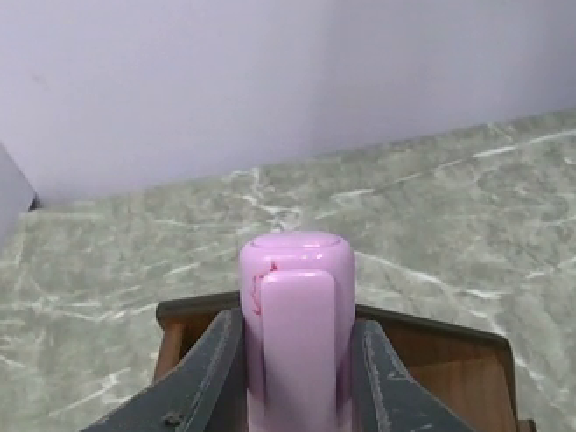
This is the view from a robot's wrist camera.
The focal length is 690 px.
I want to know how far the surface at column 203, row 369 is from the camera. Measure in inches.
about 4.3 in
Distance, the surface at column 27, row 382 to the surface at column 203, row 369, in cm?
about 38.8 cm
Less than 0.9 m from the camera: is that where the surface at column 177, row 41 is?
yes
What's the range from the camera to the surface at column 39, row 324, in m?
about 0.495 m
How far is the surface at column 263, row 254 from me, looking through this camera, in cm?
about 13.7 cm
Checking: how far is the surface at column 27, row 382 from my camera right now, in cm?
about 45.3 cm
